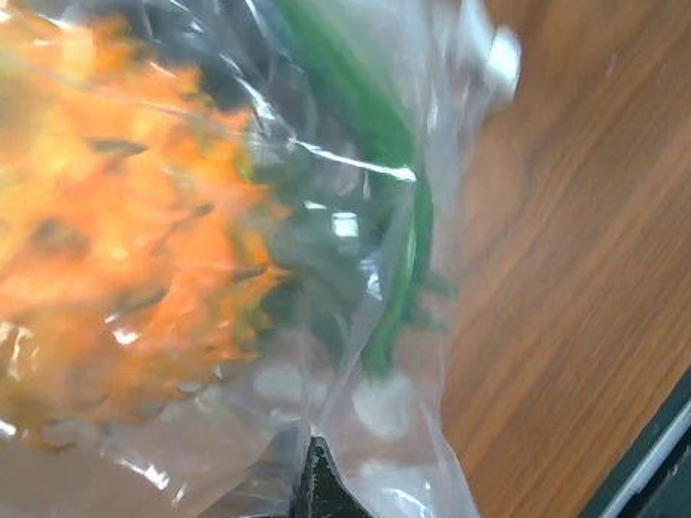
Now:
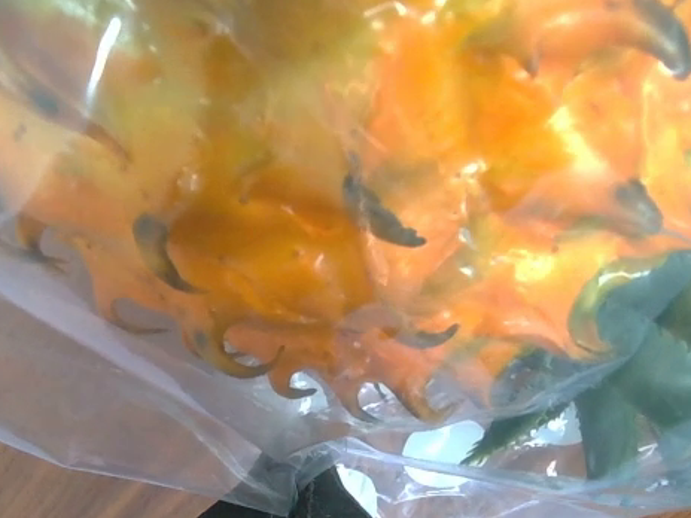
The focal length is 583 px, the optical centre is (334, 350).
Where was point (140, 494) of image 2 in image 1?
out of view
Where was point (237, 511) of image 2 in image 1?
on the gripper
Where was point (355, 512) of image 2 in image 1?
on the gripper
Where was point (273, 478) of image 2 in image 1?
on the gripper
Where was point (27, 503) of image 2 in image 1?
out of view
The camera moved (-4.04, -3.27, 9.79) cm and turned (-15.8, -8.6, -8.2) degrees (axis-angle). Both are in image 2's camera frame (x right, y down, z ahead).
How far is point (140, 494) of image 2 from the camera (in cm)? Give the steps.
In image 1: out of view, so can't triangulate
Estimated depth ≈ 20.0 cm
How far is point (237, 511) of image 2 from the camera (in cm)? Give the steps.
In image 1: it moves with the camera, so can't triangulate
Estimated depth ≈ 9.3 cm
